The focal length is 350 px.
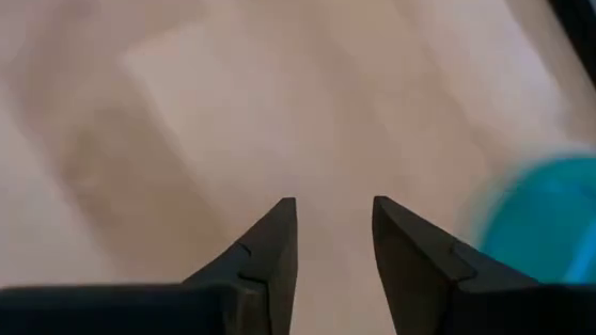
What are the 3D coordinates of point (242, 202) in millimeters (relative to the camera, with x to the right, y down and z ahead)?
(-26, 16, 162)

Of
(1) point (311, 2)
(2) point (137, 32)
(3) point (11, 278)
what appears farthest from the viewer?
(1) point (311, 2)

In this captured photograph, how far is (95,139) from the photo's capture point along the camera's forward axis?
150mm

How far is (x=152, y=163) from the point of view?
0.154 metres

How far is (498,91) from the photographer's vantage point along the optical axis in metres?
0.204

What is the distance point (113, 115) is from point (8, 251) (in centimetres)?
6.8

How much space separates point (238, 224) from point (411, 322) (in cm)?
9.9

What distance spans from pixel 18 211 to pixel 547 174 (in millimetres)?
271

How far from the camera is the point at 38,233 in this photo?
14.1 centimetres

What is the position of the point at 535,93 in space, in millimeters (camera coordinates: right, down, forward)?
(146, -46, 211)

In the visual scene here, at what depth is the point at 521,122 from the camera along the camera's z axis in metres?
0.206

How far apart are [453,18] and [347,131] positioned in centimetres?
9.8

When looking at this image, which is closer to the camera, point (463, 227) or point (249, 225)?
point (249, 225)

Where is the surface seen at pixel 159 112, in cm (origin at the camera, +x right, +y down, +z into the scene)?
(-6.3, -2.5, 15.7)

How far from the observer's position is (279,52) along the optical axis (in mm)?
174

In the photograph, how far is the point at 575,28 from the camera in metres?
0.224

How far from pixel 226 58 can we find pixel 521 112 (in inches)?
6.88

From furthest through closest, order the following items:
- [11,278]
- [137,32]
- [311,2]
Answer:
[311,2] → [137,32] → [11,278]

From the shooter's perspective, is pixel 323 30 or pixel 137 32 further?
pixel 323 30

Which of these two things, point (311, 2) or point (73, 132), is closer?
point (73, 132)

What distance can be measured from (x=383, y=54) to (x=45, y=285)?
0.626 ft

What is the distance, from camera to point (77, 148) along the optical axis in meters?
0.148

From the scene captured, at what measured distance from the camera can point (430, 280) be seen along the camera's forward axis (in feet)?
0.222
